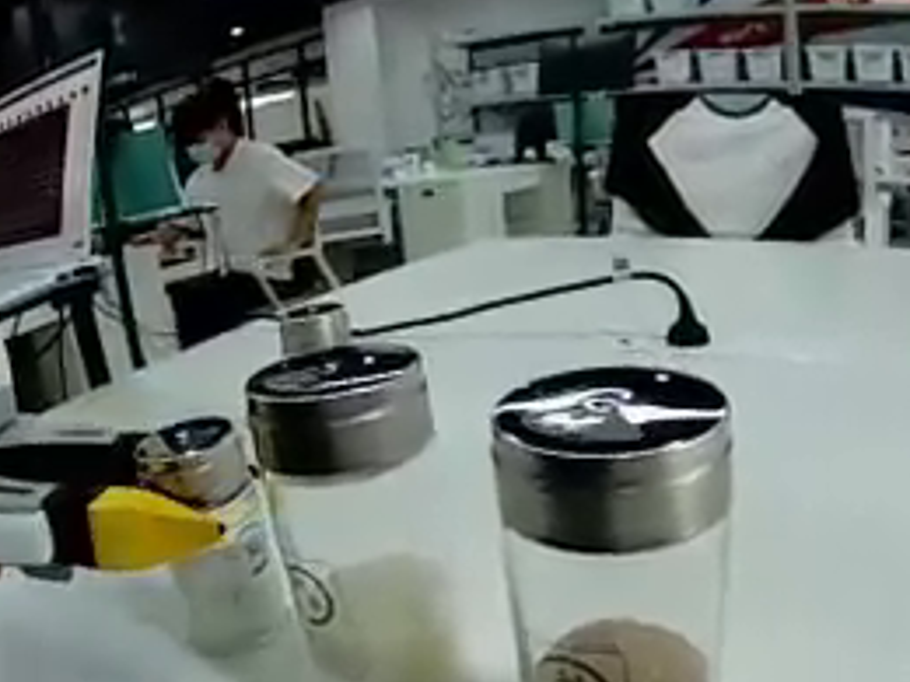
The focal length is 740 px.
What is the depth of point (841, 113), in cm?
123.5
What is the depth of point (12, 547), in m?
0.21
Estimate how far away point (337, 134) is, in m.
5.93
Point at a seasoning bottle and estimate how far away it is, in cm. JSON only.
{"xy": [614, 477], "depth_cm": 14.1}
